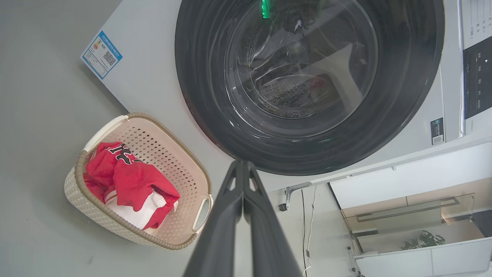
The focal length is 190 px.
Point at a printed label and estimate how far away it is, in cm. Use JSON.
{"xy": [103, 56], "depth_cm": 39.9}
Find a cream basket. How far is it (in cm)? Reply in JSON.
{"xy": [156, 153], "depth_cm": 48.1}
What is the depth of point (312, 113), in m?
0.41
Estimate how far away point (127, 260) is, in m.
0.41
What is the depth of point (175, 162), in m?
0.49
